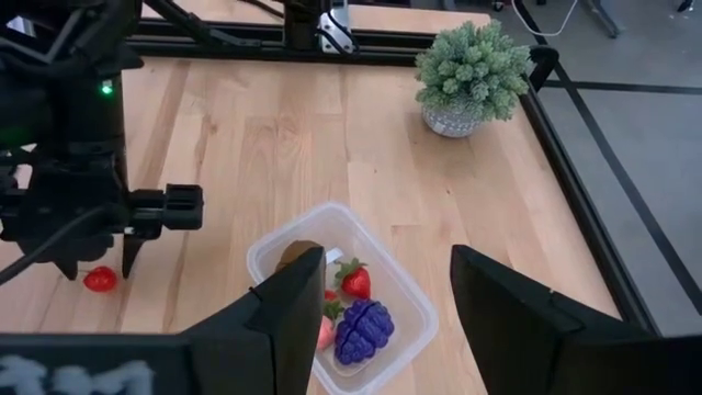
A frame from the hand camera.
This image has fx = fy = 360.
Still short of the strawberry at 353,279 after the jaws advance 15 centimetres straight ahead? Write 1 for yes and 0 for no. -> 1
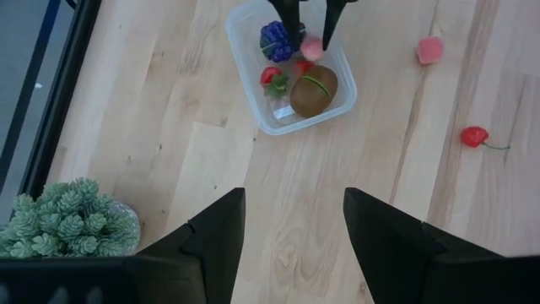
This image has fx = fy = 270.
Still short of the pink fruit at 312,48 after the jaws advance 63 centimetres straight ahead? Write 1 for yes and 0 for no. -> 0
